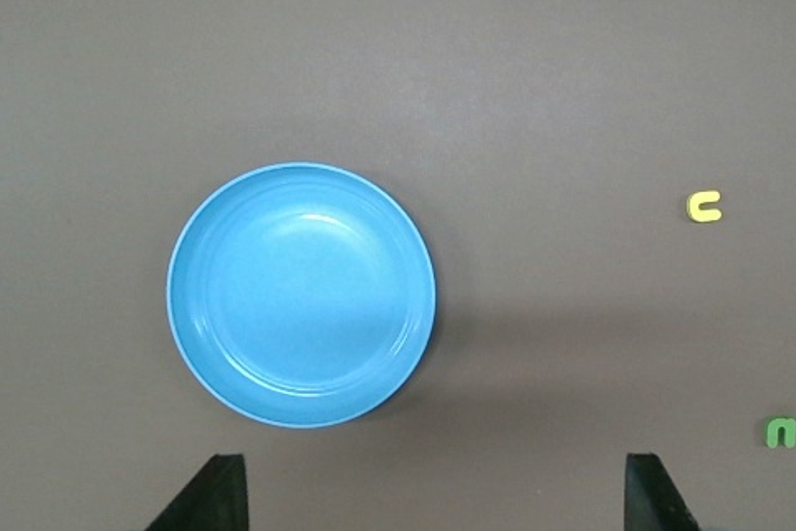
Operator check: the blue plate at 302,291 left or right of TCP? Looks like left.
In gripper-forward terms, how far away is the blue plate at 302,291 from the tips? Something like 0.326 m.
